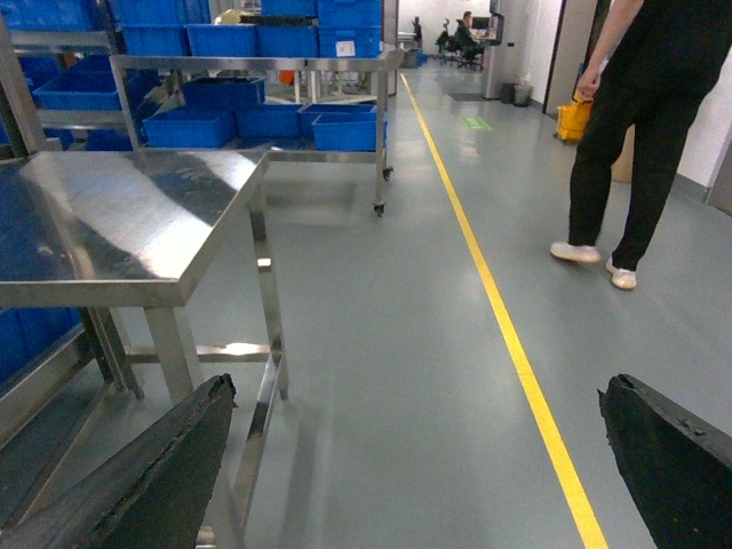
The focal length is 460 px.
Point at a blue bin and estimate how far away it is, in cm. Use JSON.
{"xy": [232, 34], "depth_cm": 244.6}
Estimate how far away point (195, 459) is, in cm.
8.1
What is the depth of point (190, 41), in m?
2.46
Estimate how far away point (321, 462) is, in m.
1.28
